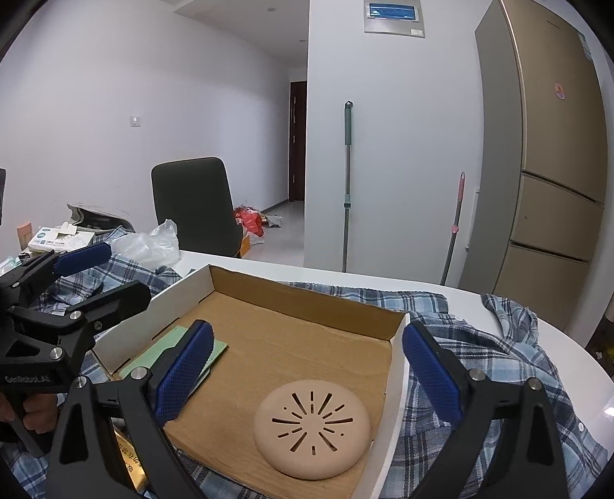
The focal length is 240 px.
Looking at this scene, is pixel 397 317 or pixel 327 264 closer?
pixel 397 317

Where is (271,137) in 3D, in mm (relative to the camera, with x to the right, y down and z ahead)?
(-530, -1663, 3289)

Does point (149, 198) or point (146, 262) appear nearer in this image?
point (146, 262)

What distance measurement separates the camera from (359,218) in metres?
1.285

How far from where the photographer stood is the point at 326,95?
3.611 feet

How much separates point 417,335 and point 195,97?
8.157ft

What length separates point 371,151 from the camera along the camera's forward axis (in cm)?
114.0

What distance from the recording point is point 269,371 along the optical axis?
193mm

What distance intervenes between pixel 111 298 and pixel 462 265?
145.4 centimetres

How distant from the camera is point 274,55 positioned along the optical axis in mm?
2731

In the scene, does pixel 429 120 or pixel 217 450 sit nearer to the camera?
pixel 217 450

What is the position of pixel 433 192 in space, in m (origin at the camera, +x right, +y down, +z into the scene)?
(0.651, -0.298, 1.097)

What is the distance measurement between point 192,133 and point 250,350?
2.287 metres

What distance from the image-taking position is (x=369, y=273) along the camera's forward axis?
137.2 cm

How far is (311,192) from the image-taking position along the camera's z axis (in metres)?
1.323

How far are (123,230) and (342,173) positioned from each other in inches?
42.06

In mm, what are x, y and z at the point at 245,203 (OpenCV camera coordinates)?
(-784, -593, 3002)

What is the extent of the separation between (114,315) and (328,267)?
1384 millimetres

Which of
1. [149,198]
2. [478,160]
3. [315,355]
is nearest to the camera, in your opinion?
[315,355]

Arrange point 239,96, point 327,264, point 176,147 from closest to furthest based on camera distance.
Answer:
point 327,264 < point 176,147 < point 239,96

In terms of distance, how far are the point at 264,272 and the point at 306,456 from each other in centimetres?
29.1

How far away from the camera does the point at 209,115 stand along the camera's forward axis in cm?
203.3

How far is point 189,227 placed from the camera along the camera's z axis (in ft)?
3.213
